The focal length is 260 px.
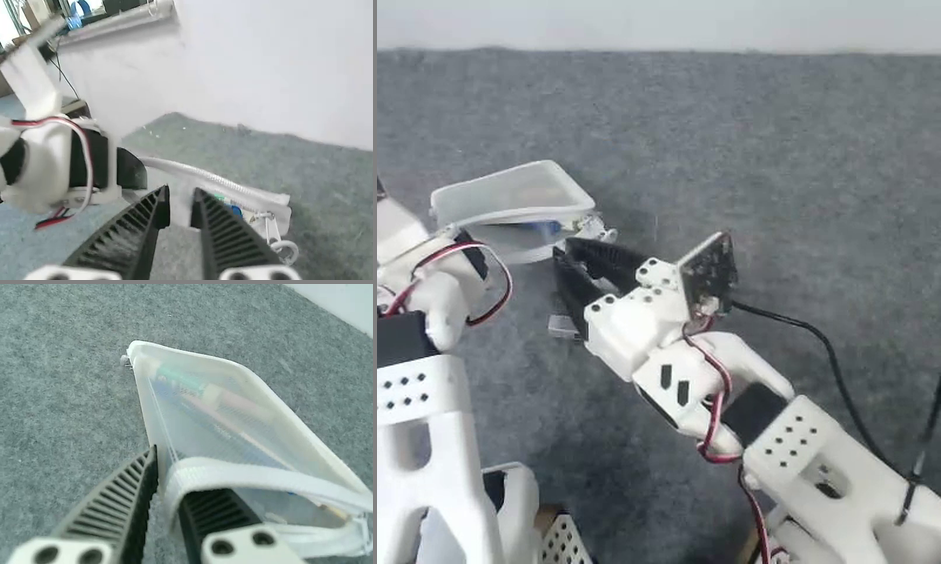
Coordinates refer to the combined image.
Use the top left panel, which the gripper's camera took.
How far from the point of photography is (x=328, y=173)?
35.7 cm

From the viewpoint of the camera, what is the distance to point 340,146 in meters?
0.401

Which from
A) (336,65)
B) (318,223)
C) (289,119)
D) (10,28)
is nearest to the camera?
(318,223)

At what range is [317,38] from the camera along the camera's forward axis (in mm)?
368

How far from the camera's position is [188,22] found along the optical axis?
1.738ft

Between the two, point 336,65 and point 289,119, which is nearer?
point 336,65

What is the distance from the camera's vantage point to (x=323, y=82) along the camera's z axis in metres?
0.388

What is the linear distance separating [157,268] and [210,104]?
38.1 centimetres

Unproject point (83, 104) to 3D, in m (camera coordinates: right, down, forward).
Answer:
(-0.493, -0.162, 1.201)

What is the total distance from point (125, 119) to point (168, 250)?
728mm

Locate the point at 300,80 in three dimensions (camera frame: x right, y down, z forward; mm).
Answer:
(171, -93, 412)

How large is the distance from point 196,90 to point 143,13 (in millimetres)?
203

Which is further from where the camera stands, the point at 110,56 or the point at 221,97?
the point at 110,56

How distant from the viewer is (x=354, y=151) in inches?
15.12

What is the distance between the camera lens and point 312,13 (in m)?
0.360

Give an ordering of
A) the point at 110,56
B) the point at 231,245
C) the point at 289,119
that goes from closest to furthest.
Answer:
the point at 231,245
the point at 289,119
the point at 110,56

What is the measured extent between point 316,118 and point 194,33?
0.286 metres

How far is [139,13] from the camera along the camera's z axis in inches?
23.13

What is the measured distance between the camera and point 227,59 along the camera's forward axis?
50.1cm

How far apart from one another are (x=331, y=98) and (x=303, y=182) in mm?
137

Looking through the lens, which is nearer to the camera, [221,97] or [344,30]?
[344,30]

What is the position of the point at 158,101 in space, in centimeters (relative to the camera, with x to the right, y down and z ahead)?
(-9.4, -10.9, 74.4)

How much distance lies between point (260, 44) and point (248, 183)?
23.2cm
